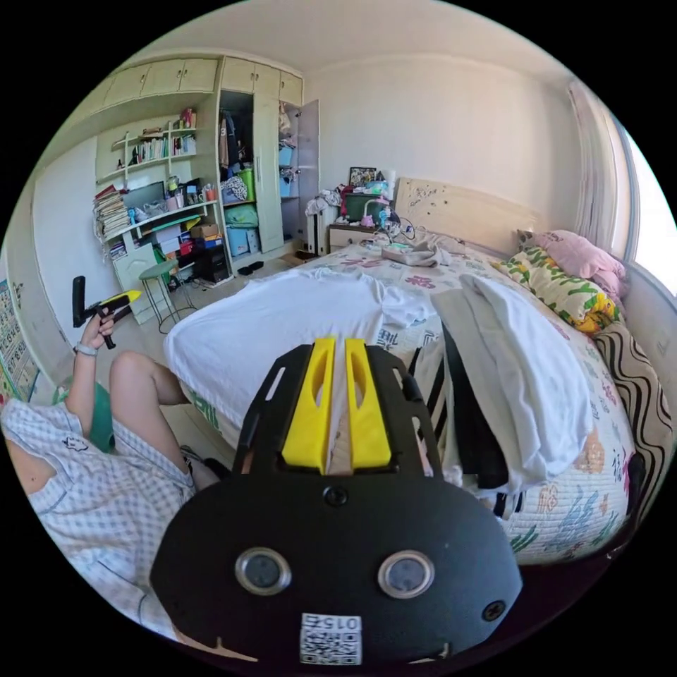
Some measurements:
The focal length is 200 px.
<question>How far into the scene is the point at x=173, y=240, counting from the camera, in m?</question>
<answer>I'd estimate 1.686 m.</answer>
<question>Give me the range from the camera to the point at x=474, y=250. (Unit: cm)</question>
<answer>Maybe 168.5 cm.</answer>
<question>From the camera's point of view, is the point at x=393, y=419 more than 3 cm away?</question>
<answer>Yes.</answer>
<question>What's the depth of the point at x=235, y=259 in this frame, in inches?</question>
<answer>Somewhere near 93.5 in.</answer>
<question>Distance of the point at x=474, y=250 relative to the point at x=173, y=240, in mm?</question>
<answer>Approximately 3470 mm.</answer>
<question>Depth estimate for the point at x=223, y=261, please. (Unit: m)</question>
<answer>That's 2.110 m.</answer>
